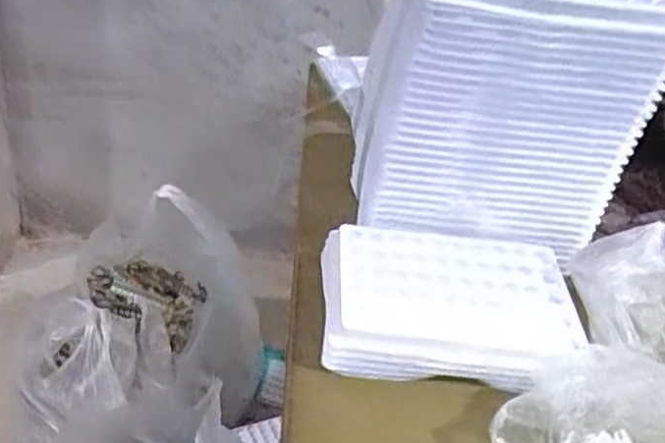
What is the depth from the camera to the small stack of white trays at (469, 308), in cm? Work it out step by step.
Edges: (323, 298), (581, 321)
Actual span across the line of sight: about 13.4 cm
Apparent span = sqrt((581 - 323)^2 + (321 - 298)^2) = 259 px
Focal length: about 720 px
Depth = focal length * actual span / apparent span = 720 * 13.4 / 259 = 37.3 cm
